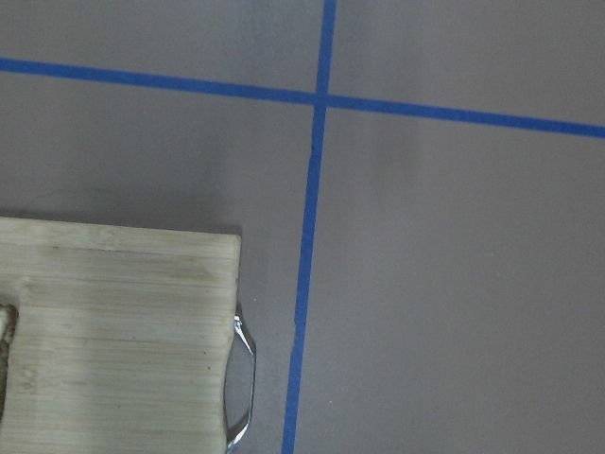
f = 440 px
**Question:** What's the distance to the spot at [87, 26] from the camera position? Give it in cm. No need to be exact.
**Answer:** 36

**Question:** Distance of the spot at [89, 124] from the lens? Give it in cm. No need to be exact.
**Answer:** 36

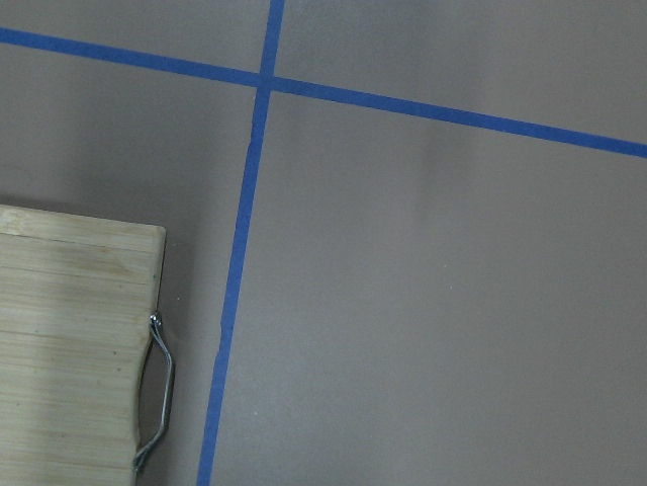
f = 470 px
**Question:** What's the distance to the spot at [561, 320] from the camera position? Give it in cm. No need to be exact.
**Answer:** 37

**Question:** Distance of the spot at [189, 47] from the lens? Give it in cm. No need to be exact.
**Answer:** 34

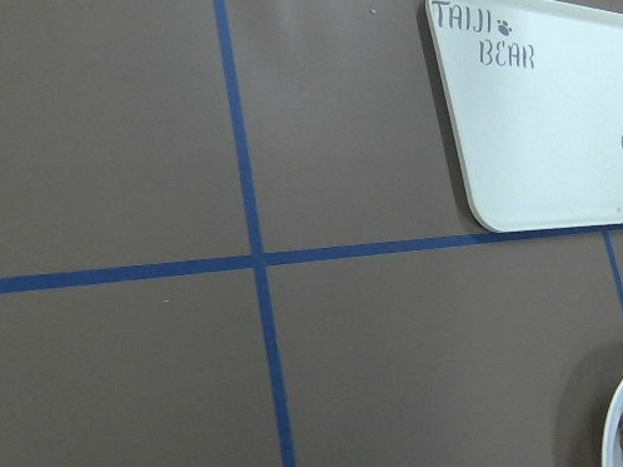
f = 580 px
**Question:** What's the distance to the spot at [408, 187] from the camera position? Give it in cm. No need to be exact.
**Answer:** 52

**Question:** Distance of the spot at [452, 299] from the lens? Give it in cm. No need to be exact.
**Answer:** 51

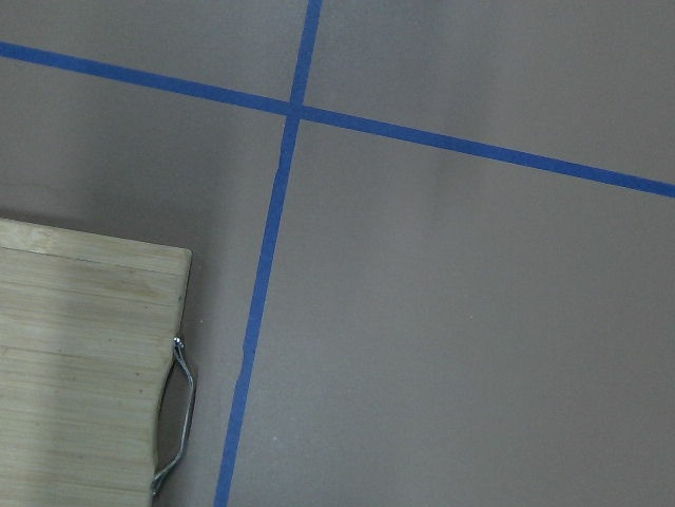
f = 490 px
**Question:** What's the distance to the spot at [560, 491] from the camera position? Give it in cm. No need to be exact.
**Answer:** 39

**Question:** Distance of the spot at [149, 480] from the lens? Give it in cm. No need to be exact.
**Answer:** 35

